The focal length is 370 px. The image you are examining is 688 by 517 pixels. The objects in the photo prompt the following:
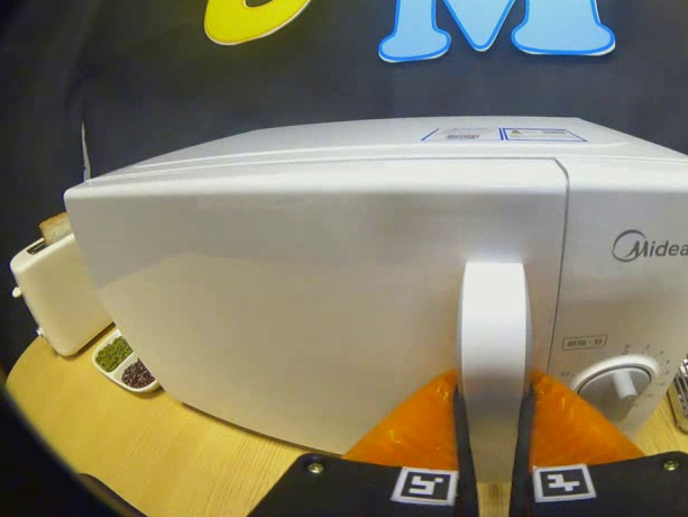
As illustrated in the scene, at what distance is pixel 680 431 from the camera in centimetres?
16.8

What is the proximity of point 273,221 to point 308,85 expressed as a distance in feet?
1.729

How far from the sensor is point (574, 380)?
4.84 inches

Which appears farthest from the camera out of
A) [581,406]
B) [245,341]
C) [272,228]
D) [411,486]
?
[245,341]

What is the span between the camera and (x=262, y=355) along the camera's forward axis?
172mm

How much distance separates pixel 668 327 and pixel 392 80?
53.1cm

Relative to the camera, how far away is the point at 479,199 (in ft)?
0.328

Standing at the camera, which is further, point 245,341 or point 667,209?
point 245,341

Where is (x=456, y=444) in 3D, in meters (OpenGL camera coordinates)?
(0.025, -0.059, -0.087)

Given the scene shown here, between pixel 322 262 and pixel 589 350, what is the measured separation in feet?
0.352

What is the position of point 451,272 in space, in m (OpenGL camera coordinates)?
(0.034, -0.005, -0.115)

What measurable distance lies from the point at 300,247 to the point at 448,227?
0.173 feet

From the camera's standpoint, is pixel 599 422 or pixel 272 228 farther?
pixel 272 228

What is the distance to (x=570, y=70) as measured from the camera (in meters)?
0.369

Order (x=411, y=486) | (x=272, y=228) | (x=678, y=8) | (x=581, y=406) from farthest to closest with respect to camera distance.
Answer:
(x=678, y=8) > (x=272, y=228) > (x=581, y=406) > (x=411, y=486)

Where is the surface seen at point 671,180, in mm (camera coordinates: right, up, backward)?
(98, 27, -77)

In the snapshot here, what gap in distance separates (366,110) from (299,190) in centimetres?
48.0

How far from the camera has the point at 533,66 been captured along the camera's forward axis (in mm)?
395

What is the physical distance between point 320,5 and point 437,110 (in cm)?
31.1

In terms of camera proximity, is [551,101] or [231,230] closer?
[231,230]

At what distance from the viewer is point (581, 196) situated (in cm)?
8.9

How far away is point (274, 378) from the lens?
7.07 inches

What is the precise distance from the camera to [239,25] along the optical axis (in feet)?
1.821
